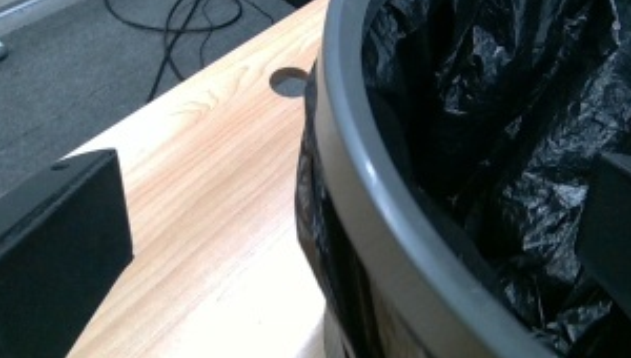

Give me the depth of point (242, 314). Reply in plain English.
It's roughly 368 millimetres from the lens.

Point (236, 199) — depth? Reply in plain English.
Its depth is about 429 millimetres.

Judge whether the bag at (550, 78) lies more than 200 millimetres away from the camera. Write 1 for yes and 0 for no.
1

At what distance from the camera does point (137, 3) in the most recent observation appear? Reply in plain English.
Point (137, 3) in the most recent observation sits about 1581 millimetres away.

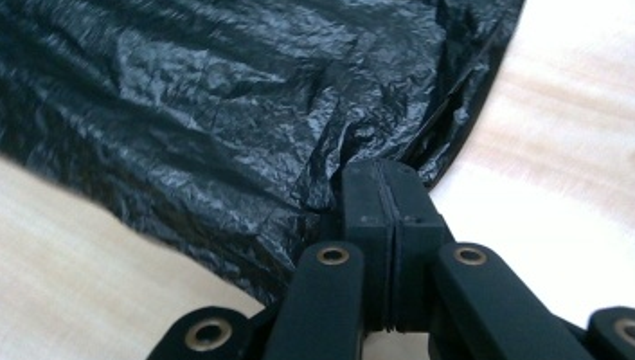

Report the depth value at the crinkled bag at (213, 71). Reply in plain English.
Depth: 119 millimetres.

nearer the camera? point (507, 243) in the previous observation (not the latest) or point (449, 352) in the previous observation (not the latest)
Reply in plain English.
Point (449, 352) in the previous observation (not the latest) is nearer.

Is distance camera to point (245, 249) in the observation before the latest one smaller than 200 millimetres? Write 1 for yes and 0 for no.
0

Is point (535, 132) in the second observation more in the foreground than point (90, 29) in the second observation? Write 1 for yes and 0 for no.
1

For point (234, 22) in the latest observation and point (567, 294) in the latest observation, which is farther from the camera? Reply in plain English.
It's point (234, 22) in the latest observation.

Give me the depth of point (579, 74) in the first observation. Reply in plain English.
About 232 millimetres from the camera.

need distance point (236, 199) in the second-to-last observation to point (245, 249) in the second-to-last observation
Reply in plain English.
Approximately 53 millimetres.

